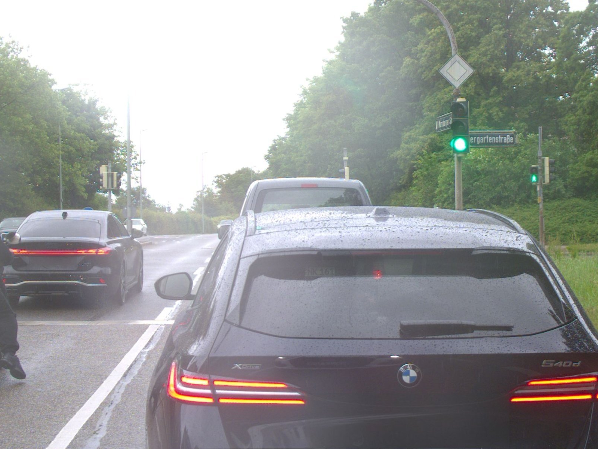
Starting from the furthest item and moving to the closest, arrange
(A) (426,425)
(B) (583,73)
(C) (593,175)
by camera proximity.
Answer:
(B) (583,73)
(C) (593,175)
(A) (426,425)

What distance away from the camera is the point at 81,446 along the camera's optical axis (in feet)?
26.9

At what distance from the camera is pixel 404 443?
4.25 m

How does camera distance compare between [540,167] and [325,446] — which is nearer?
[325,446]

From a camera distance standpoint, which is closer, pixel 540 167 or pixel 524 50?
pixel 540 167

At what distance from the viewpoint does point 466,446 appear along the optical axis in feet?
14.0

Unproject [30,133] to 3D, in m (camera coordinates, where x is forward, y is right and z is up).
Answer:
(78.73, -16.53, 5.59)

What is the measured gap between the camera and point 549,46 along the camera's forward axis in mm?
61980

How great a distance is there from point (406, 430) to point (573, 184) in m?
45.7

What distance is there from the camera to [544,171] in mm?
42109

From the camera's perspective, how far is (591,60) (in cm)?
5799

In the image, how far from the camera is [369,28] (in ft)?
218

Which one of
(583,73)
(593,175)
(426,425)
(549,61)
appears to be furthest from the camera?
(549,61)

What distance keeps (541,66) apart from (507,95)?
2021 mm

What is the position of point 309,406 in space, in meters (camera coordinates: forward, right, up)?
(4.20, 0.03, -0.59)

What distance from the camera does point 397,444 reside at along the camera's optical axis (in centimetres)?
423

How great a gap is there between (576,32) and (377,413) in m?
50.6

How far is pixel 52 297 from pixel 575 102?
42.9 m

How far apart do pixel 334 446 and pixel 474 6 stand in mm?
58166

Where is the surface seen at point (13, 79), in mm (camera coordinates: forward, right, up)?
(79337, -17729, 8899)

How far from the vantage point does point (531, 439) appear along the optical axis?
14.3 ft

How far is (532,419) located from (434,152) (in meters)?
54.6

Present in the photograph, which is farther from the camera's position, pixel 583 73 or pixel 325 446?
pixel 583 73
